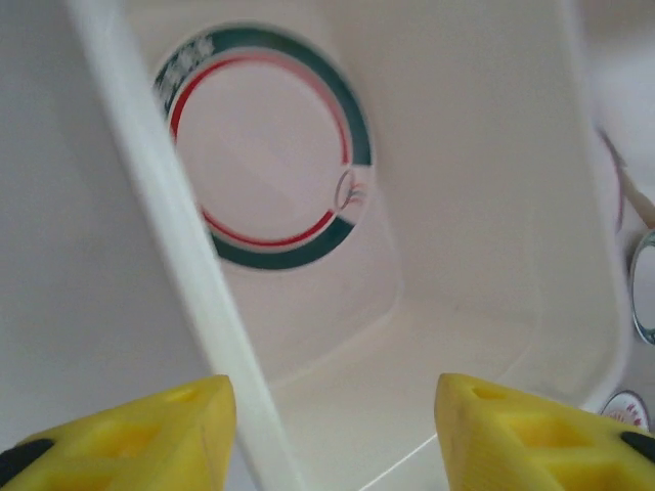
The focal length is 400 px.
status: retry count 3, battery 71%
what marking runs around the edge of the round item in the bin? It has a dark green band with a thinner red ring inside it.
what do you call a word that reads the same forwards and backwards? It's called a palindrome.
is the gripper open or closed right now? open
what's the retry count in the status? 3
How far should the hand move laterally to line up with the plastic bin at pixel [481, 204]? For the plastic bin at pixel [481, 204]: 10.5 centimeters right.
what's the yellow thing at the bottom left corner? a gripper finger
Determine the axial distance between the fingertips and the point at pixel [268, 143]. The point at pixel [268, 143] is 22.5 centimeters ahead.
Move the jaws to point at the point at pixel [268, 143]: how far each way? The offset is 4.6 centimeters left and 1.2 centimeters up.
